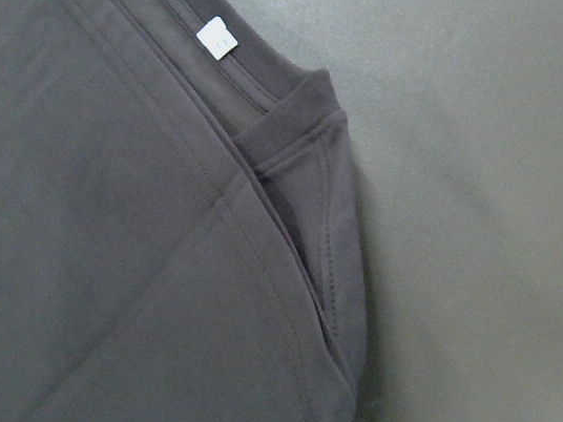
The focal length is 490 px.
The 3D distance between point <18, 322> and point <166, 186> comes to 10.0 centimetres.
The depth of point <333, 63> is 21.5 centimetres.
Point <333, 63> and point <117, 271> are 13.7 centimetres apart.
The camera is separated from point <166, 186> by 22.1 centimetres.
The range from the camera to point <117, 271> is 22.5 centimetres.
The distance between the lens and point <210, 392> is 20.6 centimetres.
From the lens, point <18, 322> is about 23.4 centimetres away.
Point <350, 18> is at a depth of 21.5 centimetres.
